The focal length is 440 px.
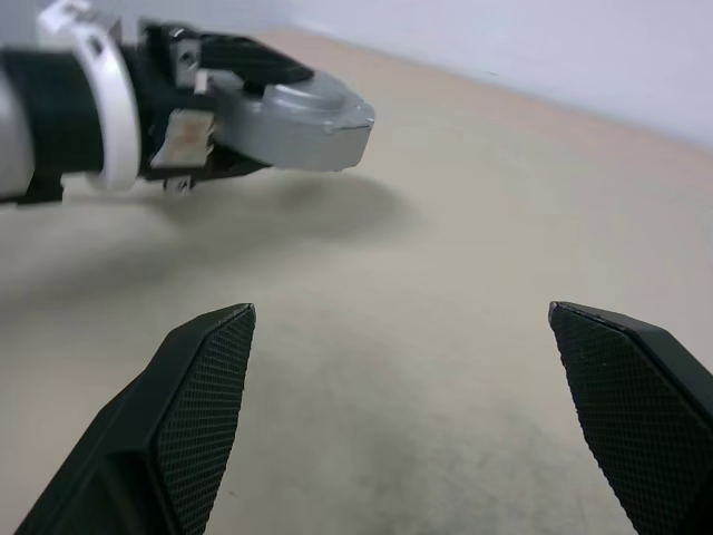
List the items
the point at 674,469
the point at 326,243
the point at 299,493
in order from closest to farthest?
the point at 674,469 → the point at 299,493 → the point at 326,243

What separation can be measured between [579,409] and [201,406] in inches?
2.92

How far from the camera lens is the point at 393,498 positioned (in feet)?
0.49

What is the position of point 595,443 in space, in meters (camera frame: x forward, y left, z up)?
(0.083, -0.047, -0.034)

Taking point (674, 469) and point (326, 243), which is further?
point (326, 243)

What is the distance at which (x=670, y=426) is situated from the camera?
0.07m

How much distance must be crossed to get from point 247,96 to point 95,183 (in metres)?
0.07

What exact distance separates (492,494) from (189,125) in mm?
180

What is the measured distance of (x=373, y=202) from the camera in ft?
0.99

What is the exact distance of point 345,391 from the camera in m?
0.18

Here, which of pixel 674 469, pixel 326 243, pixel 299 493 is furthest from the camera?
pixel 326 243

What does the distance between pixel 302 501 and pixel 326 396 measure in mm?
43

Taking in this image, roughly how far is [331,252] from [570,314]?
171 millimetres

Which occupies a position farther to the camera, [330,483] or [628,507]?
[330,483]

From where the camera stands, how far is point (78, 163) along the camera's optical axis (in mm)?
164

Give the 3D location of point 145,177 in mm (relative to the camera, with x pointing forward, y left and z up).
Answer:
(182, 85, 37)

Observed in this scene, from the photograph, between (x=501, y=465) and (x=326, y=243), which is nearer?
(x=501, y=465)

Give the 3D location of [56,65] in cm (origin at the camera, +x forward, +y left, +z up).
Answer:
(15.4, 10.5, 7.2)

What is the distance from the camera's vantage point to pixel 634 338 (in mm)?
75

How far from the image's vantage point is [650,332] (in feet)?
0.25

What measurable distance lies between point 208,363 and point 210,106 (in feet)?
0.44

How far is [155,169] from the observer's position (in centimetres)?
17.9

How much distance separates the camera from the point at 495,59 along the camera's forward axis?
577mm
